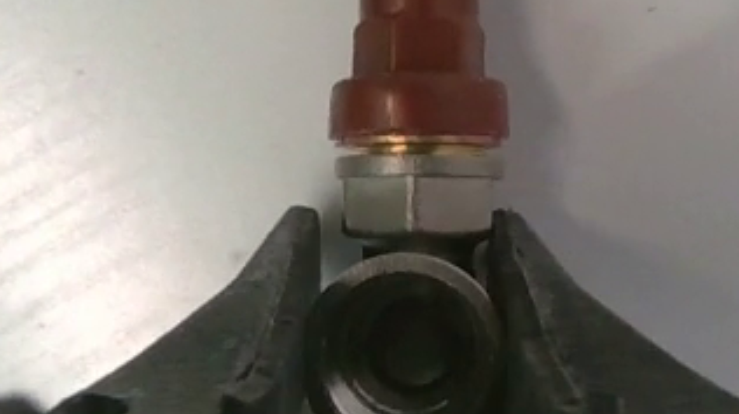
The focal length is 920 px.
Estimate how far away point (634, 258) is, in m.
0.16
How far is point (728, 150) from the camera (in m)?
0.16
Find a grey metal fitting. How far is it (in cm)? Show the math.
Position in the image: (396, 195)
Edge pixels: (344, 195), (494, 195)
Span in the image = 494 - 344 = 150 px
Physical span ≈ 2.2 cm
Depth = focal length · physical span / span in the image = 920 · 2.2 / 150 = 13.5 cm
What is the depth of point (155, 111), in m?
0.16
